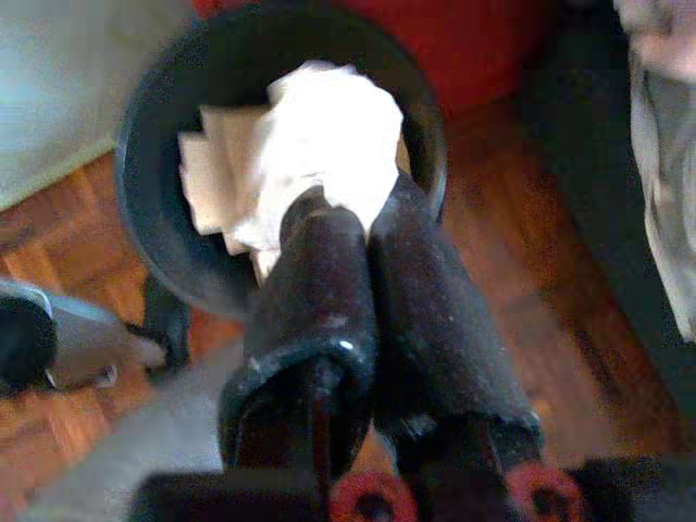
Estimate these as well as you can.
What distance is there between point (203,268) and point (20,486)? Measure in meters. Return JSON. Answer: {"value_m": 0.630}
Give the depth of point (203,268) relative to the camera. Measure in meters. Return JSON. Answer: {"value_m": 0.484}
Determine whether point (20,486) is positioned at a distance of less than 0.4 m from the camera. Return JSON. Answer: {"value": false}
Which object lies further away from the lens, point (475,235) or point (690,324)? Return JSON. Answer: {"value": "point (475,235)"}
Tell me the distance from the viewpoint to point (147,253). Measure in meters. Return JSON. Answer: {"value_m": 0.437}
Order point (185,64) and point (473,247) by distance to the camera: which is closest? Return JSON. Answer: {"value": "point (185,64)"}
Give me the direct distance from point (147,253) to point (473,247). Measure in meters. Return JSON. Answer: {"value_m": 0.434}
